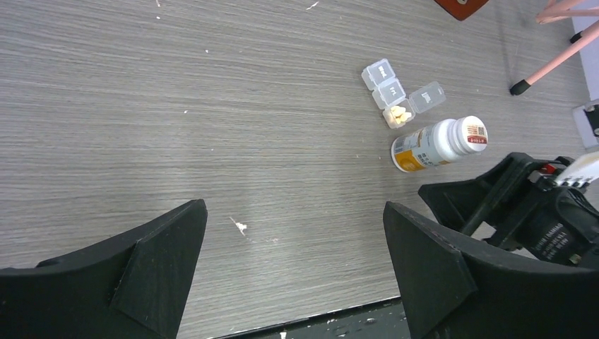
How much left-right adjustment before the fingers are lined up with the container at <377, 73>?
right 10.3 centimeters

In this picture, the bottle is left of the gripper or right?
right

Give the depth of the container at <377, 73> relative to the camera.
around 38.7 centimeters

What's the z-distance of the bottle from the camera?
around 32.0 centimeters

